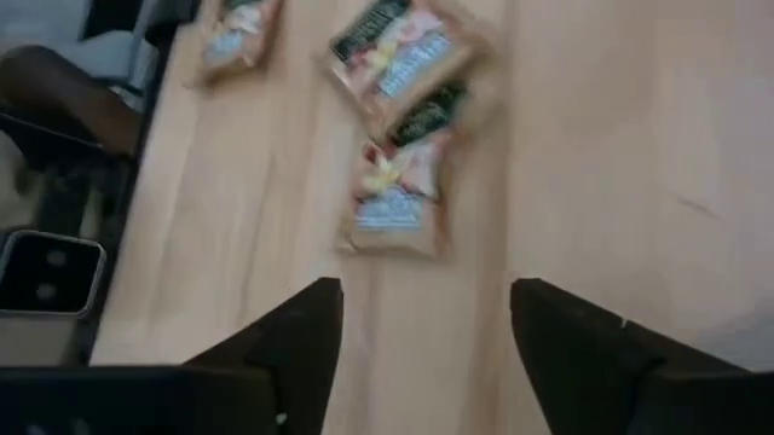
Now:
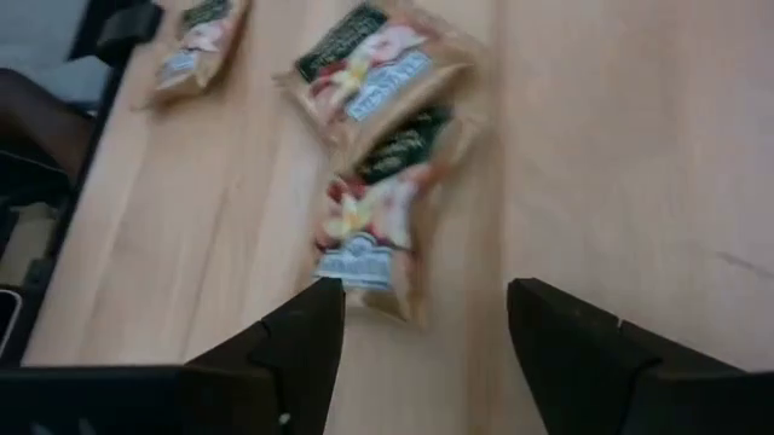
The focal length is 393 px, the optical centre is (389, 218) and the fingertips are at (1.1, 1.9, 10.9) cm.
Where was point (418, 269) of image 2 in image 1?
[442, 213]
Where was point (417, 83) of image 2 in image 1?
[438, 63]
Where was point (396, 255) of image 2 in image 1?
[423, 203]
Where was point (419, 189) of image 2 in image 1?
[441, 150]
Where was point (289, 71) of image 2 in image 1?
[325, 52]
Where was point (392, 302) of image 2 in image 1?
[421, 241]
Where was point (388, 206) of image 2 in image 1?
[416, 164]
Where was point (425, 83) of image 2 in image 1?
[445, 63]
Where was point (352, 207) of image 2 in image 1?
[385, 166]
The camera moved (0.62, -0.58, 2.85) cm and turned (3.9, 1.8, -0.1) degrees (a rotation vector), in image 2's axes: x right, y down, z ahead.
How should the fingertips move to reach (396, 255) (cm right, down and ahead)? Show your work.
In image 1: (423, 203)
Lens distortion: small
Without the rotation = (423, 203) rotated by (-3.9, -1.8, 0.1) degrees = (411, 230)
Shift in y = 230 - 255 = -25 px
Pixels from centre = 230 - 218 = 12 px
Depth = (focal length * move down - pixels from centre * move ahead) / shift = (393 * (-0.58) - 12 * 2.85) / (-25) = (-227.94 - 34.2) / (-25) = -262.14 / (-25) = 10.5 cm
Right of the camera = (x - centre x) * depth / focal length = (396 - 389) * 10.5 / 393 = 0.2 cm
Down from the camera = (y - centre y) * depth / focal length = (255 - 218) * 10.5 / 393 = 1.0 cm
From the fingertips = (right, down, depth) - fingertips = (0.2, 1.0, 10.5) - (1.1, 1.9, 10.9) = (-0.9, -0.9, -0.4) cm
Between the fingers? yes
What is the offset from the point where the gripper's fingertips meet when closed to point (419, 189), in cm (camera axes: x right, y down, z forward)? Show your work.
In image 1: (441, 150)
Lens distortion: small, but the parallax is too slight for a reliable depth
Depth ~ 12.0 cm
Right of the camera = (x - centre x) * depth / focal length = (419 - 389) * 12.0 / 393 = 0.9 cm
Down from the camera = (y - centre y) * depth / focal length = (189 - 218) * 12.0 / 393 = -0.9 cm
From the fingertips = (right, down, depth) - fingertips = (0.9, -0.9, 12.0) - (1.1, 1.9, 10.9) = (-0.2, -2.8, 1.1) cm
Between the fingers? no
